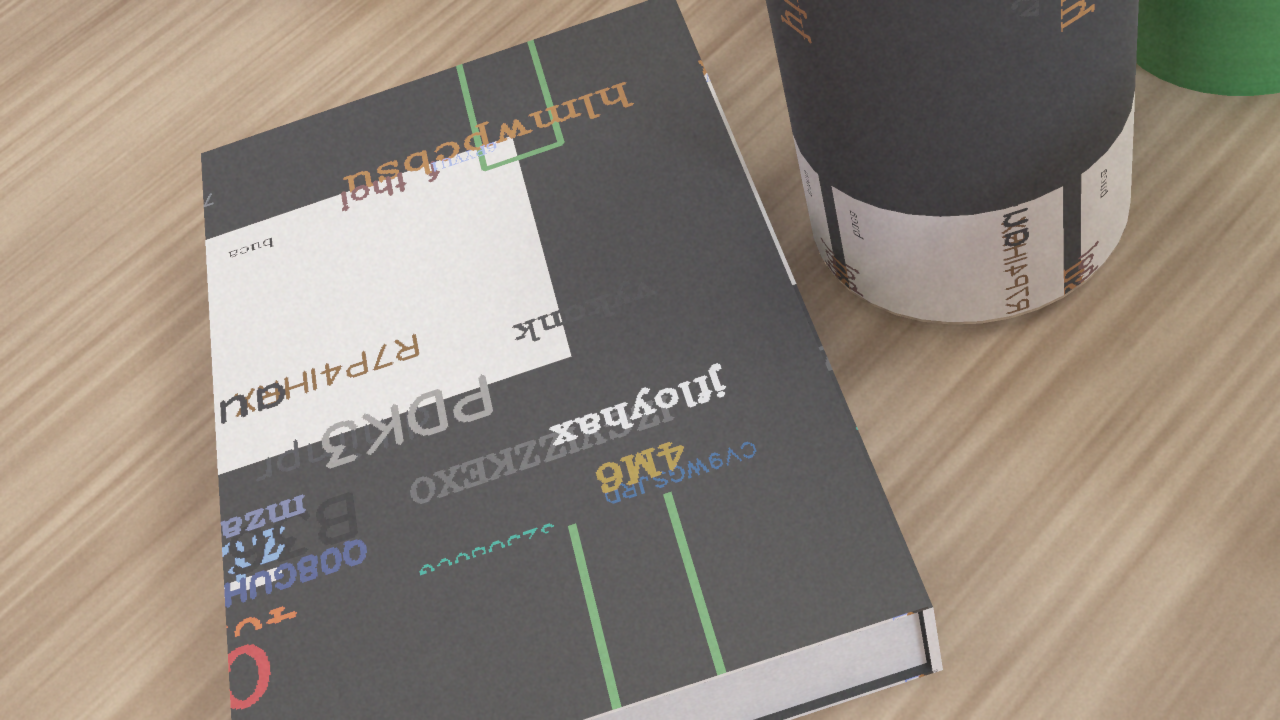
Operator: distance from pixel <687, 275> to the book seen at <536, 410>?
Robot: 1.8 inches.
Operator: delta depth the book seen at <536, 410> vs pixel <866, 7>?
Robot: 1.9 inches.
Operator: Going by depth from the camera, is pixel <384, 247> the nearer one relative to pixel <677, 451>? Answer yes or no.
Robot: No.
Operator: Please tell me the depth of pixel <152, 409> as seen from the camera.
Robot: 14.9 inches.
